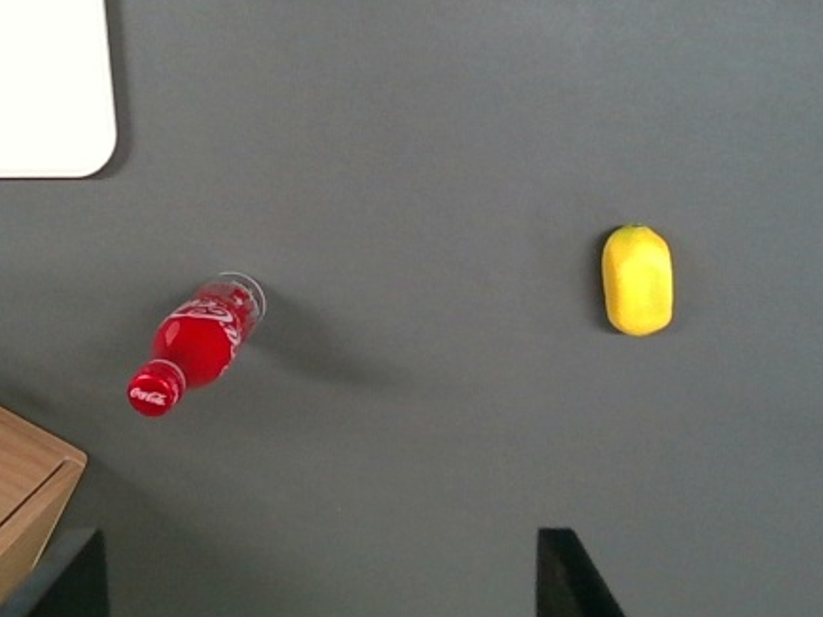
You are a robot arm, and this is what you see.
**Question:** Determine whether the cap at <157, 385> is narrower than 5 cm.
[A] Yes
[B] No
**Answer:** [A]

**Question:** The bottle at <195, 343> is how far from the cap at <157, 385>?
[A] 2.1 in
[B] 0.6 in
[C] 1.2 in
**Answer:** [A]

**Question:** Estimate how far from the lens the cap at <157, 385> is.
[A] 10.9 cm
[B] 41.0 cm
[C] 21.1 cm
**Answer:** [B]

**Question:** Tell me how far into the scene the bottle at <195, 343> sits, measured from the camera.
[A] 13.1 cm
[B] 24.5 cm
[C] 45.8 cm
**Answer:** [C]

